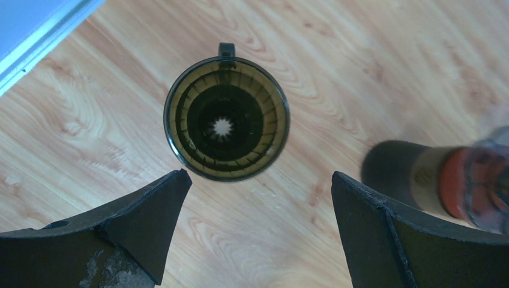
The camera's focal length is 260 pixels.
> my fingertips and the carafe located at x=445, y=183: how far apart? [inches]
approximately 7.2 in
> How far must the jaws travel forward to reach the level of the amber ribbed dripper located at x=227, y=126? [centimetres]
approximately 12.4 cm
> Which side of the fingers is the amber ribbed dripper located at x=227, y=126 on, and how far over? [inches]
1.4 in left
